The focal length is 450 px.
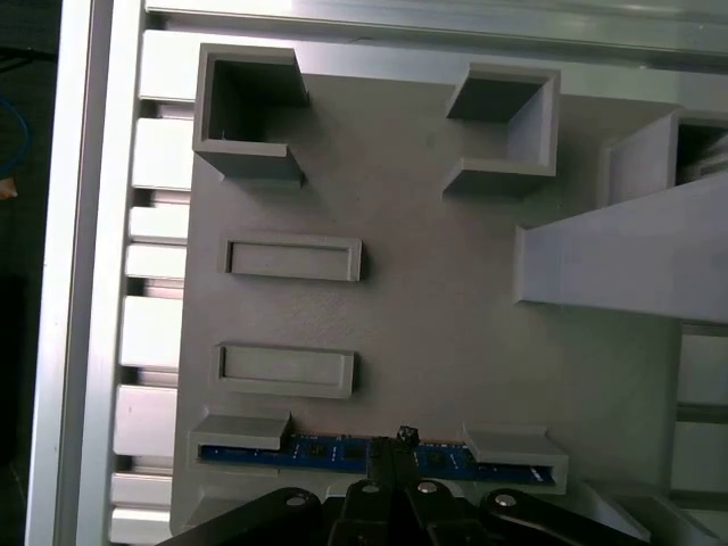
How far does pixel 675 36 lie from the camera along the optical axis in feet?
0.66

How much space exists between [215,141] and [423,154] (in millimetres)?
86

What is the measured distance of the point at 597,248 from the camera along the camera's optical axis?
0.13m

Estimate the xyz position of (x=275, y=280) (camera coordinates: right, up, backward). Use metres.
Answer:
(-0.037, -0.001, -0.192)

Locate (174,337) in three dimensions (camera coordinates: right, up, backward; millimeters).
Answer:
(-83, -26, -198)

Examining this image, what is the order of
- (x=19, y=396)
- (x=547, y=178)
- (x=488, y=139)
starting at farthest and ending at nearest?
(x=19, y=396), (x=488, y=139), (x=547, y=178)

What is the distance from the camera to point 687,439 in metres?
0.20

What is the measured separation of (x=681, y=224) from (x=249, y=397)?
164 millimetres

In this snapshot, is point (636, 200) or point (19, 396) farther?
point (19, 396)

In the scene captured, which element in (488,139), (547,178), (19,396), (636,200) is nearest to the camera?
(636,200)

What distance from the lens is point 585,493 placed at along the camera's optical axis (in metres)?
0.19

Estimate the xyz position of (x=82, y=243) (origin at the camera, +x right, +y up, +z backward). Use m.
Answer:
(-0.125, 0.016, -0.199)

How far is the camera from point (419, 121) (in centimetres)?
19.3

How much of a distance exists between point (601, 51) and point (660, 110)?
1.46 inches

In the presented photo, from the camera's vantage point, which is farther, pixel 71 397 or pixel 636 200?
pixel 71 397

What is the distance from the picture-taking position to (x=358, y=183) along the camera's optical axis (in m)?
0.19

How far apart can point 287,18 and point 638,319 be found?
8.04 inches

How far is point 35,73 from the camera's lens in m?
1.03

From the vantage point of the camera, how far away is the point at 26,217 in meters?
1.02

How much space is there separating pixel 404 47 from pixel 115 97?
0.13 metres

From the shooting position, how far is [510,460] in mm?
171

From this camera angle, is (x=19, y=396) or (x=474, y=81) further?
(x=19, y=396)

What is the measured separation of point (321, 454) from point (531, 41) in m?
0.20
